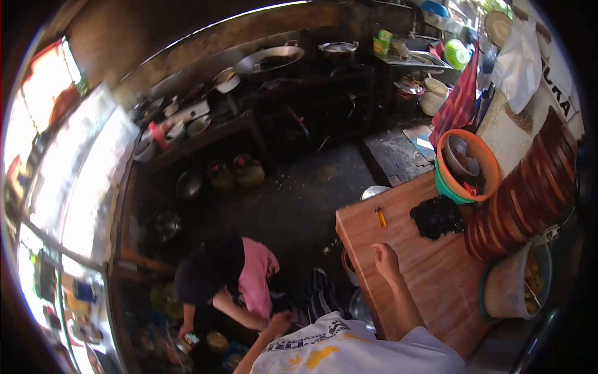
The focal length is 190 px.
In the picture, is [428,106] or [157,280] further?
[428,106]

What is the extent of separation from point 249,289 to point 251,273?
0.076 meters

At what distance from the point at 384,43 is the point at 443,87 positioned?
3.155 feet

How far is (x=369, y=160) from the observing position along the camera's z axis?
1.811 meters

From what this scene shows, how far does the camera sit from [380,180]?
1.650 metres

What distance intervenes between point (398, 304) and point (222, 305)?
63.3cm

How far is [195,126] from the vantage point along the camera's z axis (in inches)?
47.35

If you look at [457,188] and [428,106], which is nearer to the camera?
[457,188]

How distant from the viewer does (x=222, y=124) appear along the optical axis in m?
1.259

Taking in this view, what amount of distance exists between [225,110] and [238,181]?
27.92 inches

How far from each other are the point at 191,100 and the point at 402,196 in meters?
1.657

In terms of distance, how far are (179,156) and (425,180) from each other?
1.894 m

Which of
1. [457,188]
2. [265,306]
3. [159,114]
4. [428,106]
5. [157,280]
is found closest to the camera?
[457,188]

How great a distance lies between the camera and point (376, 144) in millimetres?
1877

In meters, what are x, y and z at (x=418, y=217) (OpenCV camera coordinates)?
(0.471, 0.137, 0.630)

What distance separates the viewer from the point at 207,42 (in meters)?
1.217

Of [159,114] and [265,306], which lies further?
[159,114]

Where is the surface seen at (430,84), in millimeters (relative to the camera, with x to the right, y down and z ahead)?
(1609, -1178, 1666)

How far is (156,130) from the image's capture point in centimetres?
114.2

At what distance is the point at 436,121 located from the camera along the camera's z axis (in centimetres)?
90.2

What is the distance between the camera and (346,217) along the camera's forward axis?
710mm

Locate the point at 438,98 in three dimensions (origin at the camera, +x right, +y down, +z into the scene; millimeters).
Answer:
(1574, -937, 1560)

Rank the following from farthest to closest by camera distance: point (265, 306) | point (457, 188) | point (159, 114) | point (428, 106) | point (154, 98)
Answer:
1. point (428, 106)
2. point (154, 98)
3. point (159, 114)
4. point (265, 306)
5. point (457, 188)
